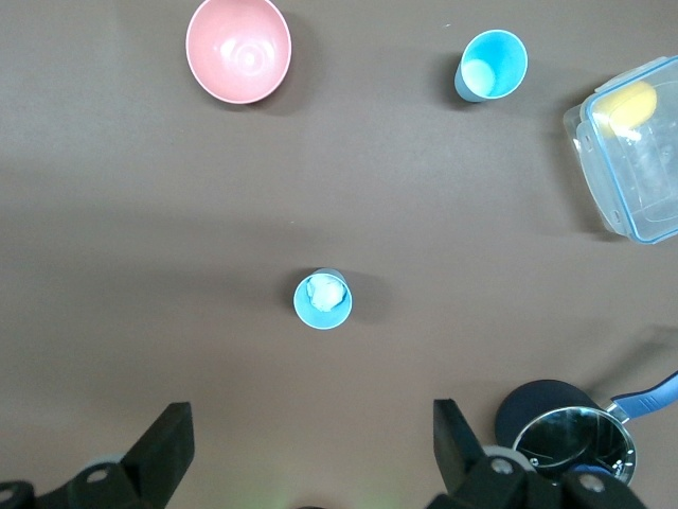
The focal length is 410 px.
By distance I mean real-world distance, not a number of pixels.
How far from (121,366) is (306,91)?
1.717 ft

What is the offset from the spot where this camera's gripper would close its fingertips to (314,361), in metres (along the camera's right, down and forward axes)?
(-0.032, 0.105, 0.482)

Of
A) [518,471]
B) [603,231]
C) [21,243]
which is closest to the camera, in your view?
[518,471]

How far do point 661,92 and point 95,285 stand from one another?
2.701ft

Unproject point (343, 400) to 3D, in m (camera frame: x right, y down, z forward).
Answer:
(0.004, 0.231, 0.656)

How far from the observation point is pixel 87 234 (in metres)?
0.624

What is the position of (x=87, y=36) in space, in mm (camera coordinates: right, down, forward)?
(-355, -307, 567)

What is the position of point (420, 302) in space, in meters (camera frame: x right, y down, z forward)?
(0.118, 0.070, 0.617)

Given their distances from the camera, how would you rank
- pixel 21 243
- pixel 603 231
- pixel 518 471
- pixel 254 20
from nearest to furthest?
pixel 518 471
pixel 254 20
pixel 603 231
pixel 21 243

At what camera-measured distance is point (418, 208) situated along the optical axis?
58.9 centimetres

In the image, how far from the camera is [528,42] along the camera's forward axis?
0.539m

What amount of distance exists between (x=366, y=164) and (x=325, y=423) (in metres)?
0.415

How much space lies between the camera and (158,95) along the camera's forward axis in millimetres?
578

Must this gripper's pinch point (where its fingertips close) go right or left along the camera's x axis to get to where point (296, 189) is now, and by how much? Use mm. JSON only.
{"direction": "left", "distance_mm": 55}

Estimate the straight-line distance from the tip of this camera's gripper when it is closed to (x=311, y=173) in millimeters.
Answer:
461

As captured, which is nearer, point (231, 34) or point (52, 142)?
point (231, 34)

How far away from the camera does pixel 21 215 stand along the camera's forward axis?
0.623 meters

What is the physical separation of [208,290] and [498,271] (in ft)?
1.437

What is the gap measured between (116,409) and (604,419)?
2.464 feet

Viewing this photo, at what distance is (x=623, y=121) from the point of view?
493 millimetres

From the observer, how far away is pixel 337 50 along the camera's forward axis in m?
0.553

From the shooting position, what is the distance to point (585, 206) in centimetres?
57.6

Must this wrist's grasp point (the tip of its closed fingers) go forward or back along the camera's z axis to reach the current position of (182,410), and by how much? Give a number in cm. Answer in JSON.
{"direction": "back", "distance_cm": 1.9}

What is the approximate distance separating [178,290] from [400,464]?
0.458 m

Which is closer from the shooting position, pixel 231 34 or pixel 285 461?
pixel 231 34

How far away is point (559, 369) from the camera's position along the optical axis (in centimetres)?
62.5

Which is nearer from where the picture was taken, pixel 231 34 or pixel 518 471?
pixel 518 471
